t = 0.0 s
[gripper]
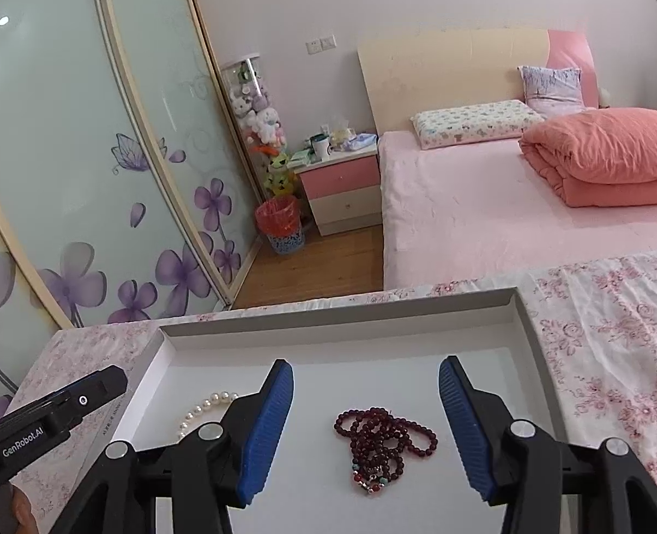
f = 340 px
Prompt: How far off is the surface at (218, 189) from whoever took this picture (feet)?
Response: 5.9ft

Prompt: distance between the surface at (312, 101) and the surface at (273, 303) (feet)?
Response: 4.0ft

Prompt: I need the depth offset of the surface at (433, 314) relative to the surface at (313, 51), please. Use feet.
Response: -4.9ft

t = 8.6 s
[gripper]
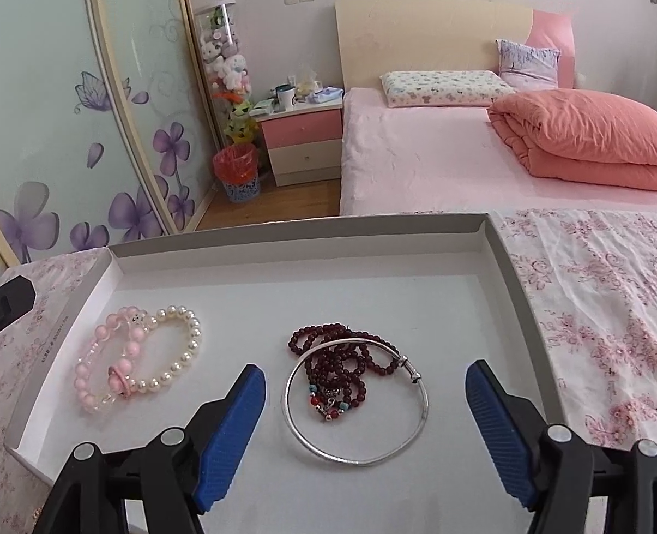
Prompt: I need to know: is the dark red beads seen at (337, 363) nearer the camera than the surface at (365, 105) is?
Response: yes

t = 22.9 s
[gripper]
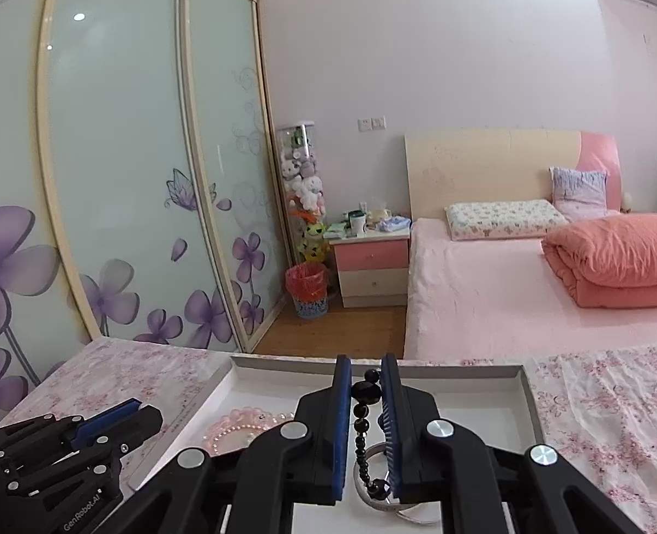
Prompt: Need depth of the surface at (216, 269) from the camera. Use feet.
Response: 5.3ft

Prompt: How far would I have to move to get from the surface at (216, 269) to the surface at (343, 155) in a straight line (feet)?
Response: 3.6ft

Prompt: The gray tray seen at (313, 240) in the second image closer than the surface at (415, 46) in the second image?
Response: yes

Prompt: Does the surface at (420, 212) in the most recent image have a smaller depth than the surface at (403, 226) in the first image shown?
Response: no

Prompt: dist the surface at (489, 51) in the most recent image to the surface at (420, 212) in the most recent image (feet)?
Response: 3.9ft

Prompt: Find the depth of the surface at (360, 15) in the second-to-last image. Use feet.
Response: 4.9ft

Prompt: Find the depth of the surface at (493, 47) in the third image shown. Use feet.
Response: 5.3ft

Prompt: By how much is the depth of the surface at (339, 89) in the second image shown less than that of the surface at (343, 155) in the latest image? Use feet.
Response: 1.3ft

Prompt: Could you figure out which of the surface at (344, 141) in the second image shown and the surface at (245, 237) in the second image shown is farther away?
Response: the surface at (344, 141) in the second image shown

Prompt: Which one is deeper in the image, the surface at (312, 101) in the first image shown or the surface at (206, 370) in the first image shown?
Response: the surface at (312, 101) in the first image shown

